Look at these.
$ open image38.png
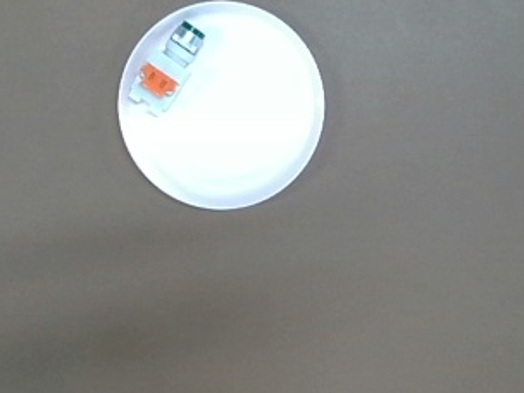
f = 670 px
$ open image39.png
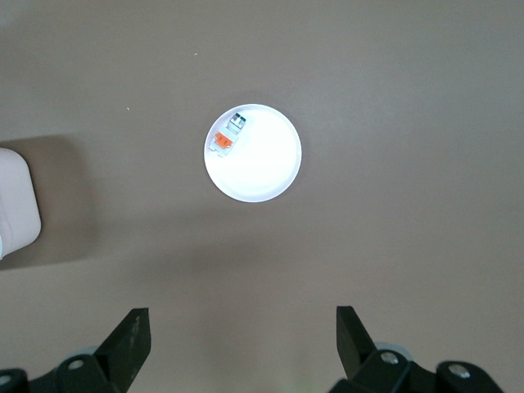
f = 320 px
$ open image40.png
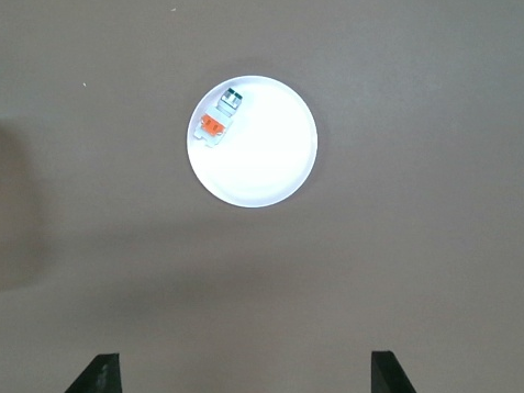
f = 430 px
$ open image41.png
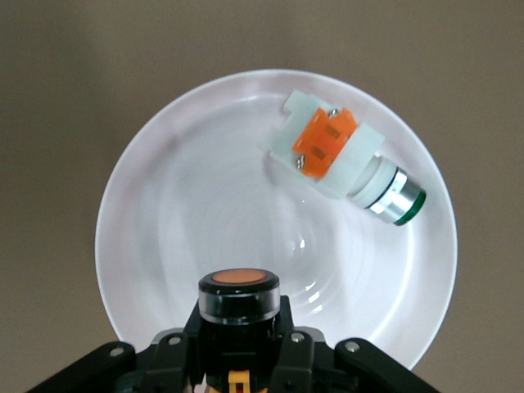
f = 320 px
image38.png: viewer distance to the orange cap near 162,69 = 58.1 cm
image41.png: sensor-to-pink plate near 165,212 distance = 17.6 cm
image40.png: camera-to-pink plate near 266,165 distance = 62.0 cm
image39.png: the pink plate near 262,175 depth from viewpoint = 61.9 cm
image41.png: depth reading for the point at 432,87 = 17.5 cm
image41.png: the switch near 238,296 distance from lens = 11.5 cm
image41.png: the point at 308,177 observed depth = 15.1 cm
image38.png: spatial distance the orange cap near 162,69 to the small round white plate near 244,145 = 10.0 cm
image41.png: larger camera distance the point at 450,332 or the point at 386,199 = The point at 450,332
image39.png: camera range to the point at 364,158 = 61.2 cm
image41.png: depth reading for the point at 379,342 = 17.4 cm
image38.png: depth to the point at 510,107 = 61.3 cm
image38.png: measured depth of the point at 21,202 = 62.5 cm
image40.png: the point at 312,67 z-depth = 60.3 cm
